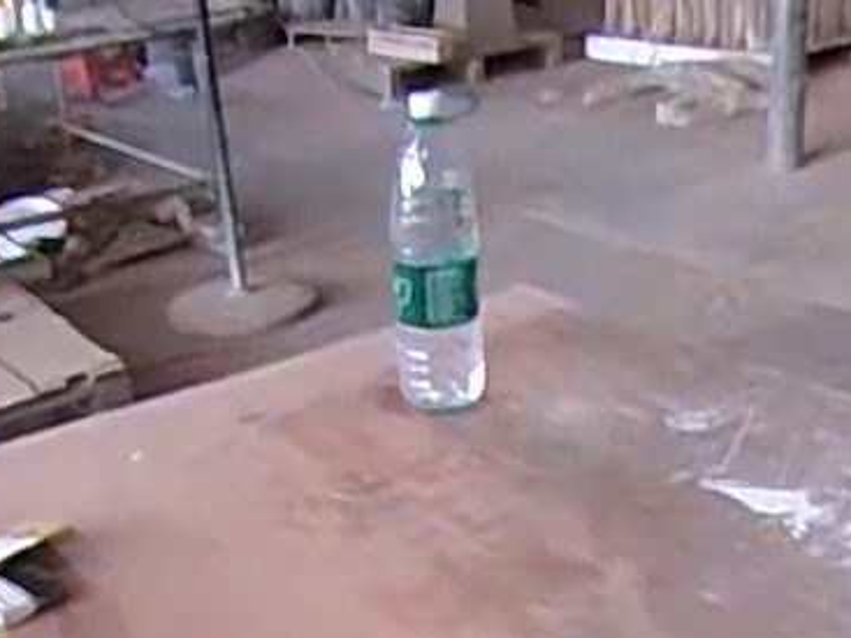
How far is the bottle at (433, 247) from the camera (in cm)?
150.1
